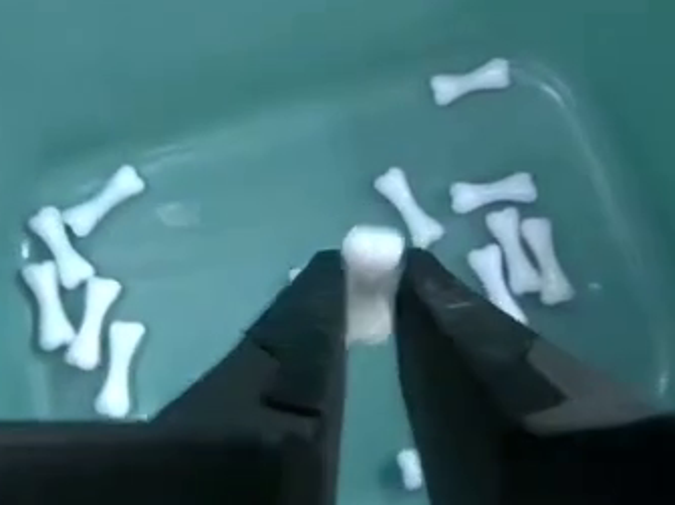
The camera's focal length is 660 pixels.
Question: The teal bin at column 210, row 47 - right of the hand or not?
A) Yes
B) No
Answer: B

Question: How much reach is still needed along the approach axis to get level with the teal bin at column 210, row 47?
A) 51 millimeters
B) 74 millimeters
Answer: B

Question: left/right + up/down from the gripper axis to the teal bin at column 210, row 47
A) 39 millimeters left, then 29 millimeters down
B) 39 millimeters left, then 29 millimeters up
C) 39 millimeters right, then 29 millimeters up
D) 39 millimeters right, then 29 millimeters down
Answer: B

